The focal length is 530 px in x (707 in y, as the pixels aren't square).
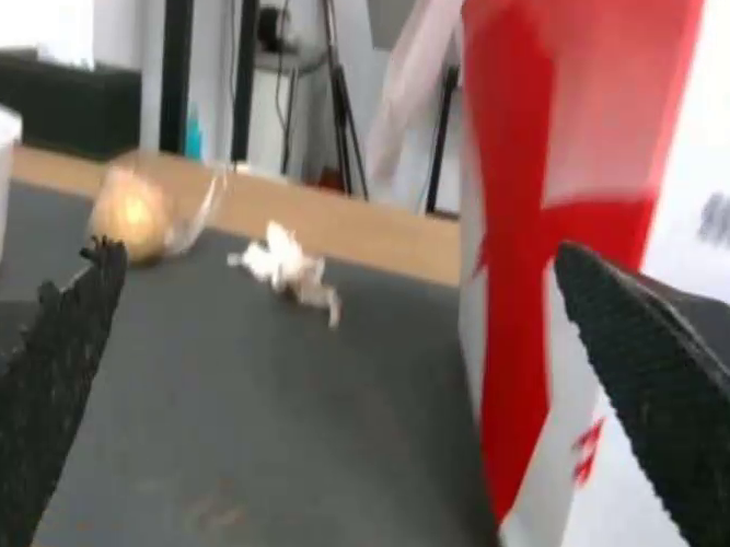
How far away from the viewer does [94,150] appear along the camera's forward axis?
737 mm

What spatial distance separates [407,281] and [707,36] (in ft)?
1.368

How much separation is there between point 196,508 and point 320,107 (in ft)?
9.186

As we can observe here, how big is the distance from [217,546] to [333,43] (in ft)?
9.182

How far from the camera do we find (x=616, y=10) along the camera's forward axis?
221 mm

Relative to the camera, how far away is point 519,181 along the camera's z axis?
0.886ft

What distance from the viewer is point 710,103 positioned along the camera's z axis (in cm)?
20.8

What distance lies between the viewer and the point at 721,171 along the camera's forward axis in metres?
0.211

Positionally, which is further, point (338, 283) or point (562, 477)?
point (338, 283)

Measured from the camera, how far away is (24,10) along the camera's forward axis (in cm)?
80.7

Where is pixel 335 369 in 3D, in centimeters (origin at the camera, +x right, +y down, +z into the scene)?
(-2.5, 5.7, 42.8)

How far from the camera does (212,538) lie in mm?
276

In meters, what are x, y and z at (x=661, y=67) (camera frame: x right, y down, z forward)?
(0.111, -0.058, 0.212)

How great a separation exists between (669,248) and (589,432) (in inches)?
2.50

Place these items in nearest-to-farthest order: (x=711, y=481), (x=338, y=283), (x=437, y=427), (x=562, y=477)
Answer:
(x=711, y=481) < (x=562, y=477) < (x=437, y=427) < (x=338, y=283)

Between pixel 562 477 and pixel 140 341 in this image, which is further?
pixel 140 341

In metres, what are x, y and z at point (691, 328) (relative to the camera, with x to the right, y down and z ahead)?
(0.054, 0.007, 0.095)

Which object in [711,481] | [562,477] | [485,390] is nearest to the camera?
[711,481]

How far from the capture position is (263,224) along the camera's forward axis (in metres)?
0.665

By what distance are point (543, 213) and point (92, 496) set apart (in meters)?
0.256

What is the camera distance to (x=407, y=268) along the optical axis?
2.106 feet

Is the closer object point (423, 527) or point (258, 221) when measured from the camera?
point (423, 527)
